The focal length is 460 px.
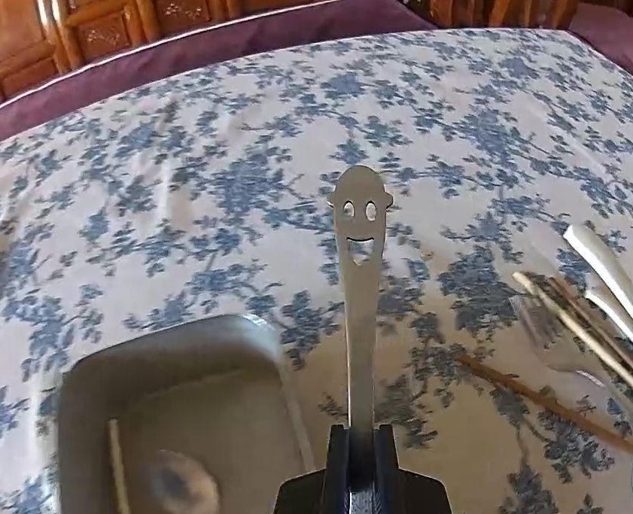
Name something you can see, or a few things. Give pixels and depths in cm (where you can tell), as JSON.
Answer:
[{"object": "blurred spoon", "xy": [181, 483], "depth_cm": 20.8}, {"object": "grey tray", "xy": [83, 385], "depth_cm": 22.1}, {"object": "brown chopstick", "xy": [535, 396], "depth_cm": 23.4}, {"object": "steel spoon", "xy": [360, 278]}, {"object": "white chopstick", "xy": [122, 483], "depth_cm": 22.0}]

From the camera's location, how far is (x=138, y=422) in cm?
24.6

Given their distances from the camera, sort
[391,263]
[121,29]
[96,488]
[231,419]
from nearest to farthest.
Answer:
[96,488] < [231,419] < [391,263] < [121,29]

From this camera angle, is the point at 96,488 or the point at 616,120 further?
the point at 616,120

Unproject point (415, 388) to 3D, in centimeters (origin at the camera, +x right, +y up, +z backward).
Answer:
(5.5, -7.3, -24.8)

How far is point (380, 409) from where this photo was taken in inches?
9.51

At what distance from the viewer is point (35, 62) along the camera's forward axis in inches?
40.38

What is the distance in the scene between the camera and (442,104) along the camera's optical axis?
0.458m

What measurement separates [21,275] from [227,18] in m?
0.985

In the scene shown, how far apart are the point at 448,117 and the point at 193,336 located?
337 millimetres

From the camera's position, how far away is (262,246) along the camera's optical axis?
33.6 centimetres

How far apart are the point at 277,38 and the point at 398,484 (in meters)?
1.001

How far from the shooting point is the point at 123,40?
1.066m

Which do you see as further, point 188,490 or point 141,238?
point 141,238

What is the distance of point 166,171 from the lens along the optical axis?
420mm

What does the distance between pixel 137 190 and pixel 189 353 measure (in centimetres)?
22.4

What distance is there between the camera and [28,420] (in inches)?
10.11

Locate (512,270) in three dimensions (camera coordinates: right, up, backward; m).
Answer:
(0.134, -0.007, -0.298)
